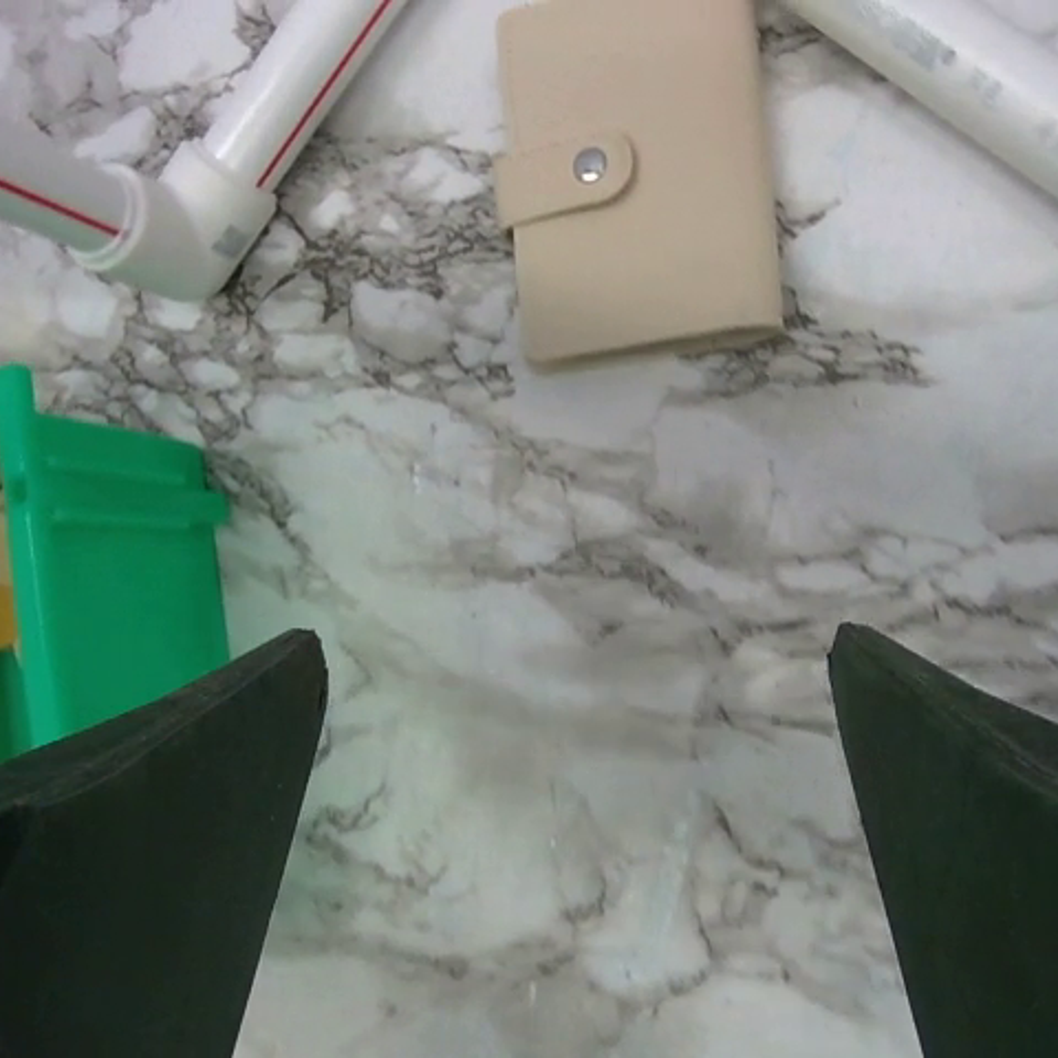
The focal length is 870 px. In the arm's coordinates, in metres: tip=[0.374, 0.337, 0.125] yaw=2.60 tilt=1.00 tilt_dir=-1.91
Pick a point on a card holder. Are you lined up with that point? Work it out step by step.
Card holder: pixel (635, 188)
Spot straight below the gripper: (700, 635)
Error right in the picture ~ -0.010 m
Error up in the picture ~ 0.126 m
Picture right, in the arm's axes = (cos(yaw), sin(yaw)) = (cos(2.60), sin(2.60)) = (-0.857, 0.516)
Picture up, in the arm's axes = (-sin(yaw), cos(yaw)) = (-0.516, -0.857)
Move = error right * picture right + error up * picture up = -0.010 * (-0.857, 0.516) + 0.126 * (-0.516, -0.857) = (-0.056, -0.113) m
Target = tip + move = (0.374, 0.337) + (-0.056, -0.113) = (0.318, 0.224) m
Length of the move = sqrt((-0.056)**2 + (-0.113)**2) = 0.126 m
Lined up (within 0.02 m)? 0.126 >= 0.02, so no
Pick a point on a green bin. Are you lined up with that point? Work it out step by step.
Green bin: pixel (115, 512)
Spot straight below the gripper: (700, 635)
Error right in the picture ~ -0.160 m
Error up in the picture ~ 0.037 m
Picture right, in the arm's axes = (cos(yaw), sin(yaw)) = (cos(2.60), sin(2.60)) = (-0.857, 0.516)
Picture up, in the arm's axes = (-sin(yaw), cos(yaw)) = (-0.516, -0.857)
Move = error right * picture right + error up * picture up = -0.160 * (-0.857, 0.516) + 0.037 * (-0.516, -0.857) = (0.118, -0.114) m
Target = tip + move = (0.374, 0.337) + (0.118, -0.114) = (0.492, 0.223) m
Length of the move = sqrt(0.118**2 + (-0.114)**2) = 0.164 m
Lined up (within 0.02 m)? 0.164 >= 0.02, so no
